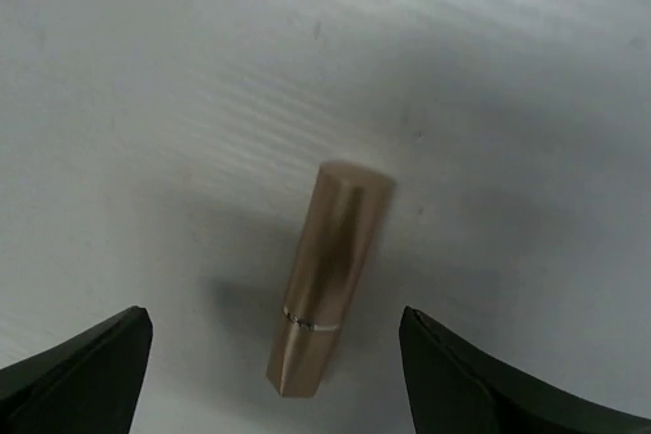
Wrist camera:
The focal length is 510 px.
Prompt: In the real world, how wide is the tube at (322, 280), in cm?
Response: About 2.0 centimeters.

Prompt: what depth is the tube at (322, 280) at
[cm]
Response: Approximately 15.2 centimeters.

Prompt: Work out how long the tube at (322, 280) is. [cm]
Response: About 8.1 centimeters.

